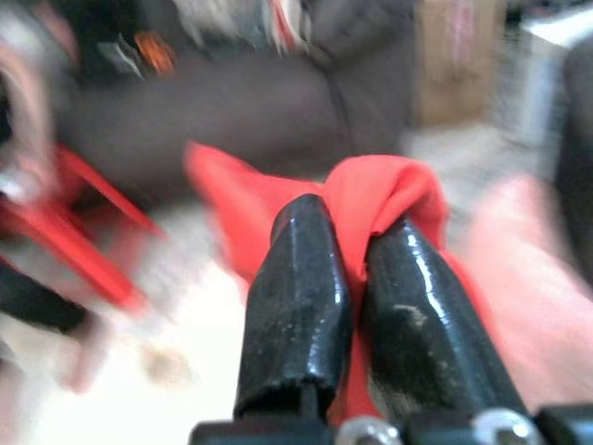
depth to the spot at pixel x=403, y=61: 0.870 meters
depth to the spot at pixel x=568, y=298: 0.554 meters
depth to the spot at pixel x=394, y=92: 0.914 meters
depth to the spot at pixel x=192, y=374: 0.926 meters
